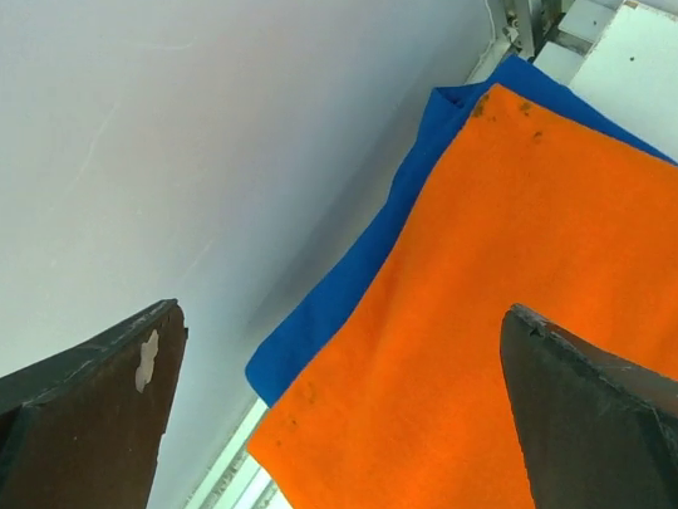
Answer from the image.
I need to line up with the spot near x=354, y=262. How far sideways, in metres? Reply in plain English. About 0.009 metres right.
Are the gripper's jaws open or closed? The jaws are open, with a wide gap between them.
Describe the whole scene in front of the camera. A bright orange cloth with a few dark stains lies on top of a blue cloth, next to a smooth pale grey or white surface. Two dark gripper fingers reach in from the lower left and lower right. Some white slats or panels show around the edges of the cloths.
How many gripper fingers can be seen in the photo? Two gripper fingers can be seen.
